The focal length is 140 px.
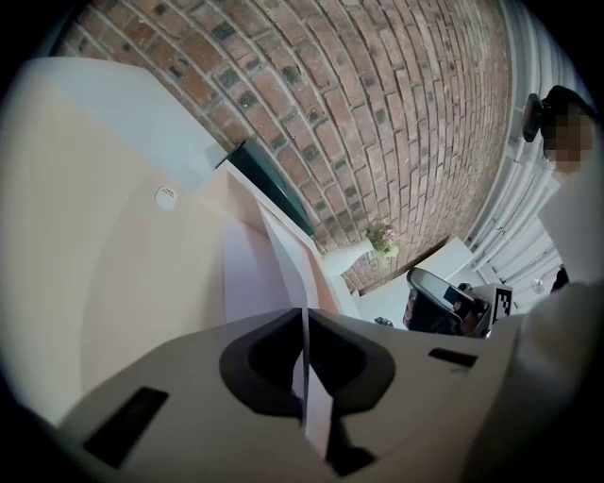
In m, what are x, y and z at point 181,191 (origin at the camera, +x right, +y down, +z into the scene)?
(-0.138, -0.055, 0.133)

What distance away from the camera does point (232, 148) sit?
302mm

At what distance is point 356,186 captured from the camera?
47.5 centimetres

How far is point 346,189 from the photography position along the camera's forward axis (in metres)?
0.475

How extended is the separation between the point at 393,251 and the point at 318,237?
30.5 cm

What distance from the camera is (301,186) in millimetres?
429

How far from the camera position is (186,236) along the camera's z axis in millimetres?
116

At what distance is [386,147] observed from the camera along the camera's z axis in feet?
1.266

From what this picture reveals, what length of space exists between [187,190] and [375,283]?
1.611 metres

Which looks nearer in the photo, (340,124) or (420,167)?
(340,124)

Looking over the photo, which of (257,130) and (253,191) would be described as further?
(257,130)

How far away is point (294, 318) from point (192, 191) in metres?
0.181

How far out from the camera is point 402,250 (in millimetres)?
984

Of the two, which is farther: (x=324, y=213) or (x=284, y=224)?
(x=324, y=213)

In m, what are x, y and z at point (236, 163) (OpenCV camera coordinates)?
(-0.104, -0.121, 0.203)

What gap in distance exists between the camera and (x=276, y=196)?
263mm
